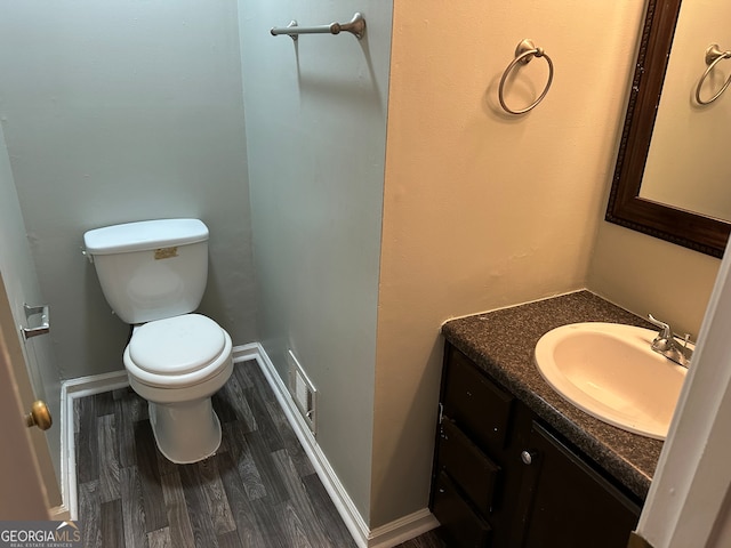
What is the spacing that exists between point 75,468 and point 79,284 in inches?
29.0

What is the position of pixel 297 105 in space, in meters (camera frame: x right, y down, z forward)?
(-0.22, -0.54, 1.65)

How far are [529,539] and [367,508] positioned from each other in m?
0.55

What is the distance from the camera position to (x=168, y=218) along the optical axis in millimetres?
2248

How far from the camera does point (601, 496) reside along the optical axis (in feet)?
3.28

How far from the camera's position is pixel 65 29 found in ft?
6.07

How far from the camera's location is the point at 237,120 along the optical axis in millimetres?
2209

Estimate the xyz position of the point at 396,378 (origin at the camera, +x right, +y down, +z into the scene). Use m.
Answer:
(0.09, 0.29, 1.43)

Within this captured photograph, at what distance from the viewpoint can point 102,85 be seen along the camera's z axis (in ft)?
6.44

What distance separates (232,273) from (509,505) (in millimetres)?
1639

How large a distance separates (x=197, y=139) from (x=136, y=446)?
1.28 metres

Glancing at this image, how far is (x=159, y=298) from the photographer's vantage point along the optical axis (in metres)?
2.15

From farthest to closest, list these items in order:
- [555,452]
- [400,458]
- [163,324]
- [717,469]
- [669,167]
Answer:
[163,324]
[400,458]
[669,167]
[555,452]
[717,469]

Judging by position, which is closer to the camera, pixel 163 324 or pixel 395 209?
pixel 395 209

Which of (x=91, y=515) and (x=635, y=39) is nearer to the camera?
(x=635, y=39)

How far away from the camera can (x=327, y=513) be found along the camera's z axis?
1.79 meters

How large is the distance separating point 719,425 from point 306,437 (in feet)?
5.85

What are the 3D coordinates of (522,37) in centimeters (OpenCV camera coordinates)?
(36, -55, 118)

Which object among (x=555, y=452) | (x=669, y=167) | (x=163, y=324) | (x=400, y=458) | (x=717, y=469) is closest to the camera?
(x=717, y=469)

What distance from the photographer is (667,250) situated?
133 cm

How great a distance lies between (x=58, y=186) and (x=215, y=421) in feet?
3.71

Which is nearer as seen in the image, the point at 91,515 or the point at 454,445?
the point at 454,445

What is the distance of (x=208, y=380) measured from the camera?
1.86 meters
